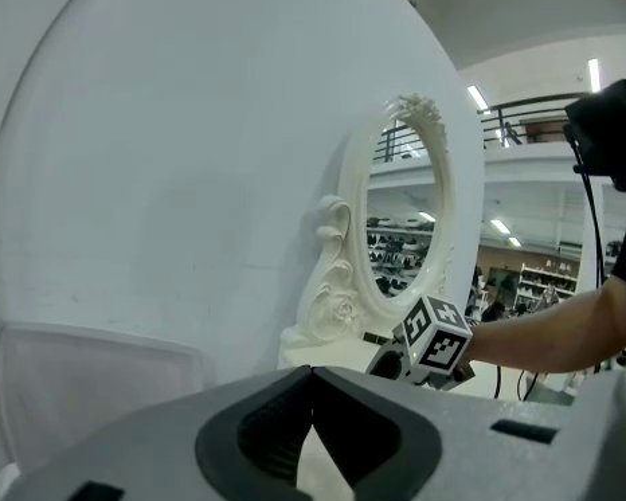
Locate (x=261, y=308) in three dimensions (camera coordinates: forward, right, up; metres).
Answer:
(0.431, -0.116, -0.129)

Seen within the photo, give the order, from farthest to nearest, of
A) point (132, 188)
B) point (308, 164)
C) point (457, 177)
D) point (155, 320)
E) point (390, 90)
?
point (457, 177) → point (390, 90) → point (308, 164) → point (155, 320) → point (132, 188)

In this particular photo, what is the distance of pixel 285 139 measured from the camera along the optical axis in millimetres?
423

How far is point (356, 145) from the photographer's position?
44.3 cm

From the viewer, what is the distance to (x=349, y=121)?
1.643ft

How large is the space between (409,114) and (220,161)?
0.538 metres

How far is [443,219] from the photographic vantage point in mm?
718

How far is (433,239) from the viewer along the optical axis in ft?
2.440

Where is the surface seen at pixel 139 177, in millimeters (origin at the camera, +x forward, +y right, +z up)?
(290, -312, 139)

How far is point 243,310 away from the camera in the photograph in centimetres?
41.2

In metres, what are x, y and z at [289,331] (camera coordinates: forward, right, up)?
(0.416, -0.051, -0.175)

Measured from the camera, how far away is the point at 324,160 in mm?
475

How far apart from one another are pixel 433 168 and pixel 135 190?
0.897 m

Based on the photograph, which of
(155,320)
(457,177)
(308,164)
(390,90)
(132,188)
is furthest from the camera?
(457,177)

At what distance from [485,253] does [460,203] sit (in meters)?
5.441

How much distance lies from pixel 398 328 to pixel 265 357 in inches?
12.87

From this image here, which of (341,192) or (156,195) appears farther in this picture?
(341,192)

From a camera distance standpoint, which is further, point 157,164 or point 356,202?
point 356,202

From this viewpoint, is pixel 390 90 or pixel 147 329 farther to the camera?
pixel 390 90

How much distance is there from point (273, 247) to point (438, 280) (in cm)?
64.7

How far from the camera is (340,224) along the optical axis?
0.425 metres

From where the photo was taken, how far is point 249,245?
0.408m

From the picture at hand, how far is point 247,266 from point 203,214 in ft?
0.452
